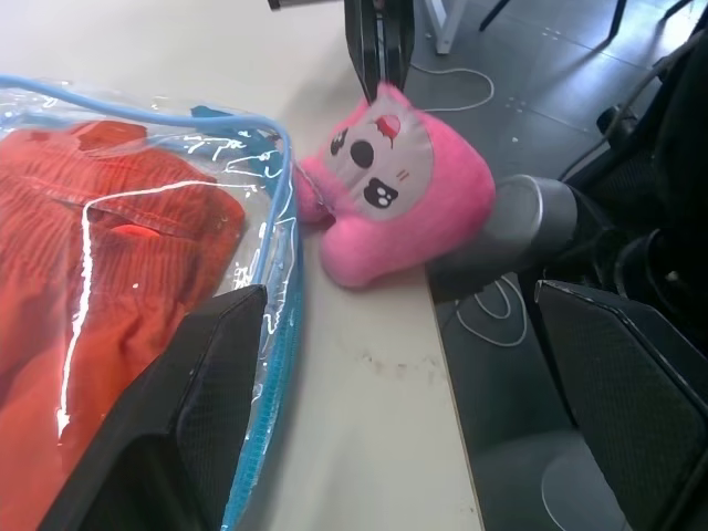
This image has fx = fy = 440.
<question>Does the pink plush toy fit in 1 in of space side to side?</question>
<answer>no</answer>
